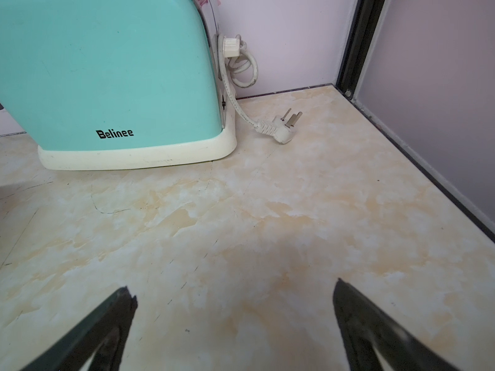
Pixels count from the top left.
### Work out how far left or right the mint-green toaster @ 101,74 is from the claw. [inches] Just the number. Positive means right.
-5.4

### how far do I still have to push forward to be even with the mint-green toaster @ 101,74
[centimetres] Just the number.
17.1

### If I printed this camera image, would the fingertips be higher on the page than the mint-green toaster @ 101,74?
no

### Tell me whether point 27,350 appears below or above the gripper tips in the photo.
below

